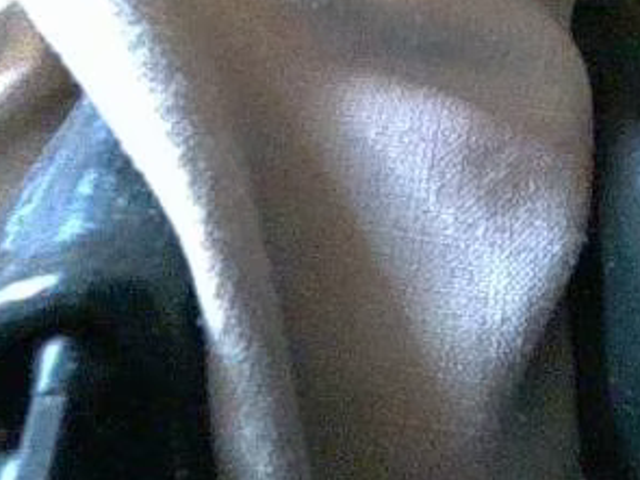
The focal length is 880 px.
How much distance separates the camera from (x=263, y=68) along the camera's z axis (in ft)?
0.201

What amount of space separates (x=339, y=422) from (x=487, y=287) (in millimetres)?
13

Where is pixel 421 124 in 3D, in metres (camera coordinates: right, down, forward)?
(0.007, -0.008, 0.060)

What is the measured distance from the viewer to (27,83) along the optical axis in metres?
0.081

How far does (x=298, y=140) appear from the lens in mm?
61

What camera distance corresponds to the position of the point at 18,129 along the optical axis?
83 mm

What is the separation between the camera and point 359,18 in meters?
0.060

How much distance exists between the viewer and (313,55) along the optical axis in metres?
0.062

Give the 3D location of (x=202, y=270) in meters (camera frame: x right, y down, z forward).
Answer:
(-0.007, 0.002, 0.054)

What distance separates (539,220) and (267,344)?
0.020 meters

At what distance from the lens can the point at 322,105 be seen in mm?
61

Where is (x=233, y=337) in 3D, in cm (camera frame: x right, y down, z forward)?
(-0.5, 0.6, 5.5)

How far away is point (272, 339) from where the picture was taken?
55mm

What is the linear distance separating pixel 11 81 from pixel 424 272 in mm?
46

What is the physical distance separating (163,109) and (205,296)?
0.040 feet

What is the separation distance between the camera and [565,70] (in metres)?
0.061
